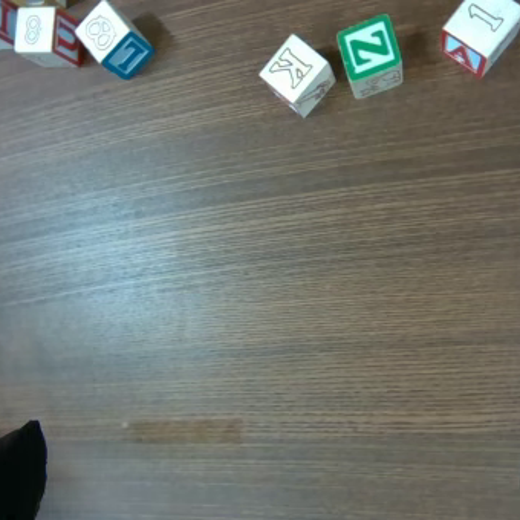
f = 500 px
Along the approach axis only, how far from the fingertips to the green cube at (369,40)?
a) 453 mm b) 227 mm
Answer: b
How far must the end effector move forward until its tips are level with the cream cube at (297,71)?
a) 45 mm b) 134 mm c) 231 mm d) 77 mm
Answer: c
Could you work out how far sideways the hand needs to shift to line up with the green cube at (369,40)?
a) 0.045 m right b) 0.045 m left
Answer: a
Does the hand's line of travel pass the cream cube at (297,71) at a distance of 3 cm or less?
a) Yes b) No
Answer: b
